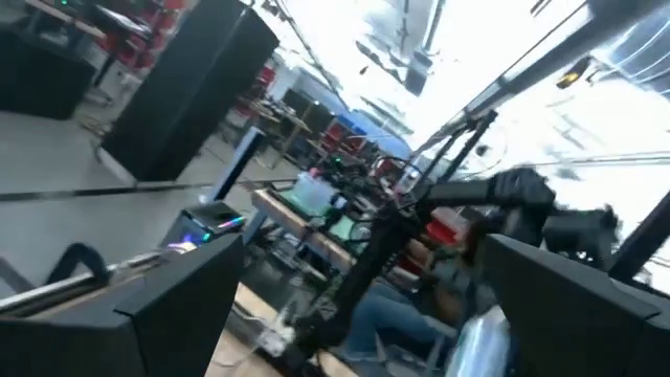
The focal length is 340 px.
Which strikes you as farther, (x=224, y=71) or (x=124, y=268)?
(x=224, y=71)

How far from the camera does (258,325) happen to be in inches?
29.95

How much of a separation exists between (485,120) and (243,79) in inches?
89.35

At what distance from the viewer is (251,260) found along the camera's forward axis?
2.488 m

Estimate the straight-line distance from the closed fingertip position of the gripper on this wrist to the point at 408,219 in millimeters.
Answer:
571

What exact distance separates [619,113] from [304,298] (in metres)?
3.280

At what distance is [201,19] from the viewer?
2755 millimetres

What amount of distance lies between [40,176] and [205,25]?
5.311 feet

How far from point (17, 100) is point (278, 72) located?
2881mm

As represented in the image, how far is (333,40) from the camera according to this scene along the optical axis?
4.603 metres

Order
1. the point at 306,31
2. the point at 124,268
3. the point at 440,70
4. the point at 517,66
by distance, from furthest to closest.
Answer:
the point at 306,31 → the point at 440,70 → the point at 517,66 → the point at 124,268

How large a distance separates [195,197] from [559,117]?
4014 mm

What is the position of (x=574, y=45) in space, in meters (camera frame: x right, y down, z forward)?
(1.190, -0.731, 1.683)

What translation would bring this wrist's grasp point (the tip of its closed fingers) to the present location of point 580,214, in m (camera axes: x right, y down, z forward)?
(0.300, 0.010, 0.318)

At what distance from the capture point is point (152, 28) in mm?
3984

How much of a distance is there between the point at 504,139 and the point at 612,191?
1.225 m

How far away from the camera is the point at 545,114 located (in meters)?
3.849

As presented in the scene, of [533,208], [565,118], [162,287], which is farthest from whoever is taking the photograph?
[565,118]

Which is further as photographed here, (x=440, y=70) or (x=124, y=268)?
(x=440, y=70)

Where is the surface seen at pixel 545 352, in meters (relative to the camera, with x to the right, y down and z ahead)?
(0.050, 0.038, 0.080)

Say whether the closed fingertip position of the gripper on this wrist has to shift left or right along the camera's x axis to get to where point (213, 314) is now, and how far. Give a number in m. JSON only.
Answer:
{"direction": "left", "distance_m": 0.041}

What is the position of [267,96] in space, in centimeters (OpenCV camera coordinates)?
(-98.2, -133.1, 478.2)

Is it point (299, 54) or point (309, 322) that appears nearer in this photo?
point (309, 322)

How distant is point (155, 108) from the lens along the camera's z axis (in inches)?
110.40

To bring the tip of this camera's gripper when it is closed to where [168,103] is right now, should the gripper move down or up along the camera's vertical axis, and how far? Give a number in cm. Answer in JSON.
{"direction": "up", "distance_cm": 74.6}

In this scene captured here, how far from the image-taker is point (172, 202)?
297.6 cm

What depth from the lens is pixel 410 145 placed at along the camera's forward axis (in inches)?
180.17
